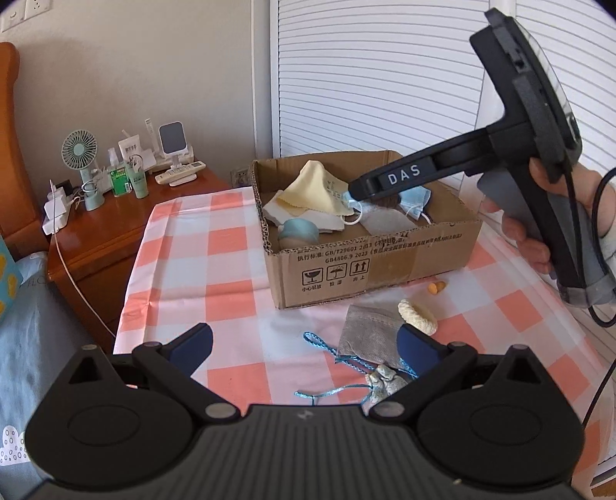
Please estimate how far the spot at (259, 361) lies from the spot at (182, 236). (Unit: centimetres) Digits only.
23.8

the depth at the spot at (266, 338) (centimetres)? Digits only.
27.2

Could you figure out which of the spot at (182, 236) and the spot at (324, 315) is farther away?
spot at (182, 236)

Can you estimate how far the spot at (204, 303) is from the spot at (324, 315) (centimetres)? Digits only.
13.3

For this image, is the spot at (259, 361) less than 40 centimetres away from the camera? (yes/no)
yes

